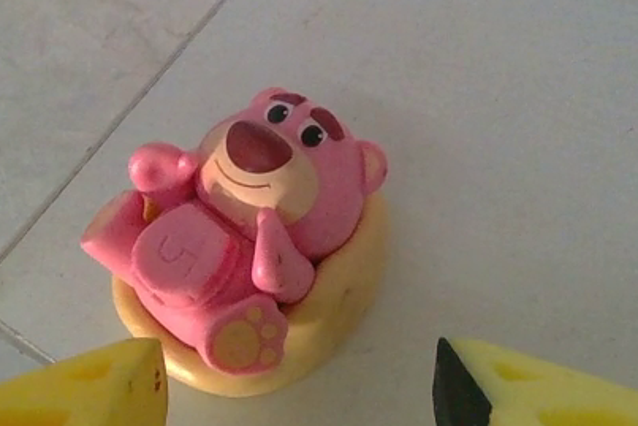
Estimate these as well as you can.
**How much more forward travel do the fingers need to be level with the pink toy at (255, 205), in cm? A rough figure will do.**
I'd say 3 centimeters.

